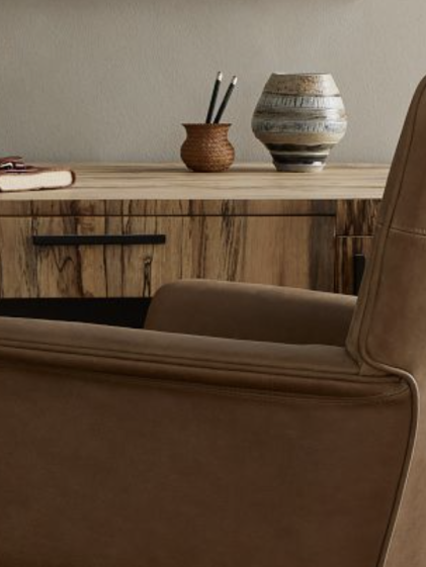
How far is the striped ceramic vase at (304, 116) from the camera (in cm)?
497.6
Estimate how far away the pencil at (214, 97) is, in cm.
502.8
